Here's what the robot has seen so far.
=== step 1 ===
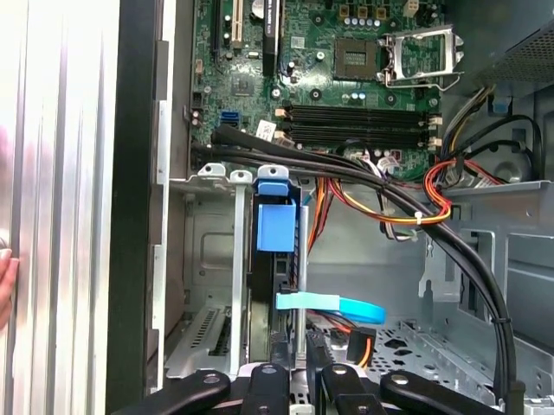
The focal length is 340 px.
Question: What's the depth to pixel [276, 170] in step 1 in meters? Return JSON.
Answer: {"estimate_m": 0.192}

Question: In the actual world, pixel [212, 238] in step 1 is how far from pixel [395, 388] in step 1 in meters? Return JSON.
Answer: {"estimate_m": 0.263}

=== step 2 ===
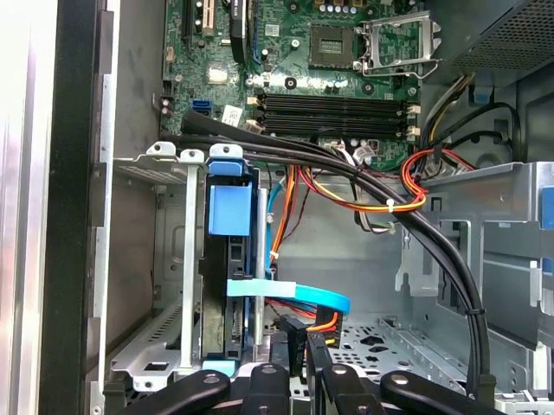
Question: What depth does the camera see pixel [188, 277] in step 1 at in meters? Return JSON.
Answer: {"estimate_m": 0.341}

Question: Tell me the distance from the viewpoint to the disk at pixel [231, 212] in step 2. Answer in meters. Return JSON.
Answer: {"estimate_m": 0.181}

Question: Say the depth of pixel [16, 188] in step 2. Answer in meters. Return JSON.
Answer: {"estimate_m": 0.329}

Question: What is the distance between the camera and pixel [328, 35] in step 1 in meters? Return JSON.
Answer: {"estimate_m": 0.336}

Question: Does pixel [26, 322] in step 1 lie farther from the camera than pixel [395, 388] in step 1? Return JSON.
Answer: {"estimate": true}

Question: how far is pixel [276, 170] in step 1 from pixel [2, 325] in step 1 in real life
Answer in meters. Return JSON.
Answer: {"estimate_m": 0.324}

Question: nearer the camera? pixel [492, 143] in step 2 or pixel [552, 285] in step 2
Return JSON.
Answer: {"estimate": "pixel [552, 285] in step 2"}

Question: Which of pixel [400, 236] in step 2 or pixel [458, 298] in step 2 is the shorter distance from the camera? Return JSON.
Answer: {"estimate": "pixel [458, 298] in step 2"}

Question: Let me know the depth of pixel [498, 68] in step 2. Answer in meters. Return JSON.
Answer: {"estimate_m": 0.305}

